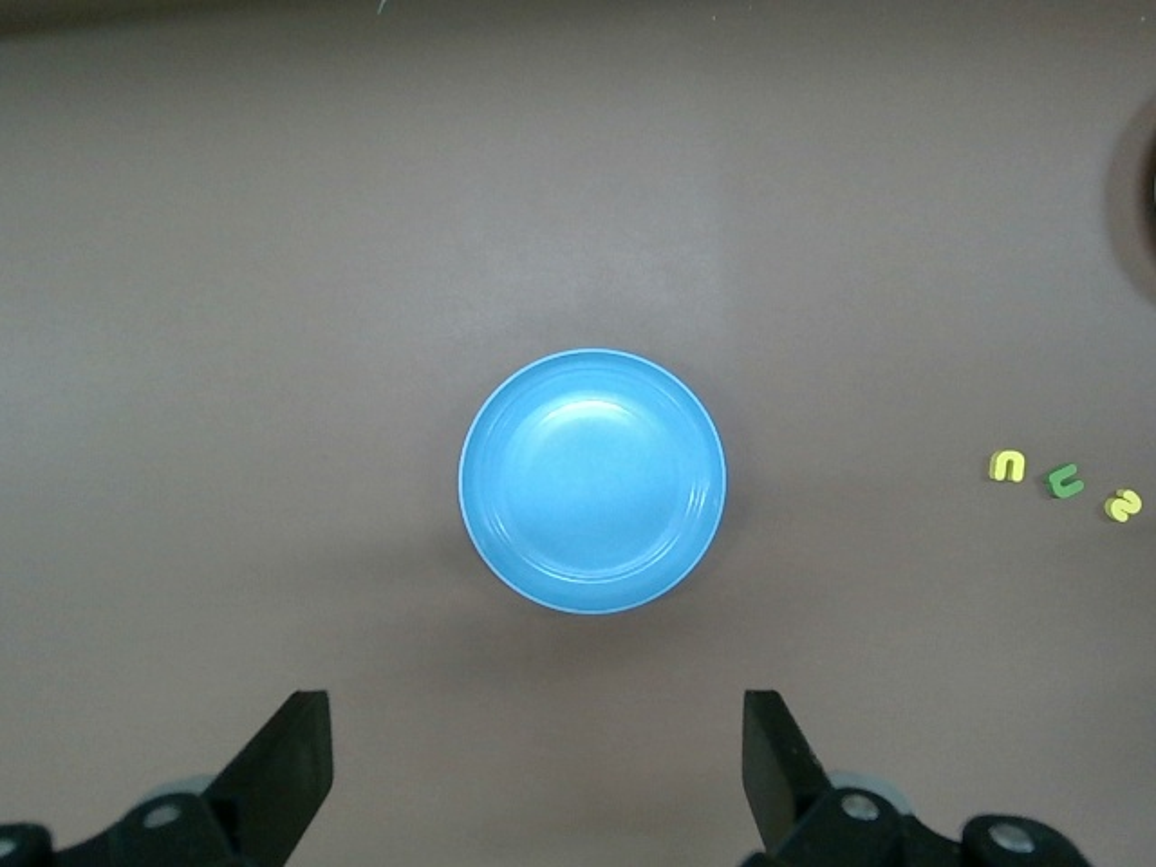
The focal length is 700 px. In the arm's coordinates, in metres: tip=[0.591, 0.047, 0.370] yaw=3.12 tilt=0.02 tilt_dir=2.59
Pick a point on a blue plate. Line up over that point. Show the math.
Blue plate: at (591, 474)
Going straight down, the gripper lands at: (561, 475)
Offset right in the picture ≈ 0.022 m
Offset up in the picture ≈ -0.001 m
Picture right, in the arm's axes = (cos(yaw), sin(yaw)) = (cos(3.12), sin(3.12)) = (-1.000, 0.022)
Picture up, in the arm's axes = (-sin(yaw), cos(yaw)) = (-0.022, -1.000)
Move = offset right * picture right + offset up * picture up = 0.022 * (-1.000, 0.022) + (-0.001) * (-0.022, -1.000) = (-0.022, 0.001) m
Target = tip + move = (0.591, 0.047) + (-0.022, 0.001) = (0.569, 0.048) m
Length of the move = sqrt((-0.022)^2 + 0.001^2) = 0.022 m
Lined up to begin with (within 0.02 m)? 0.022 >= 0.02, so no
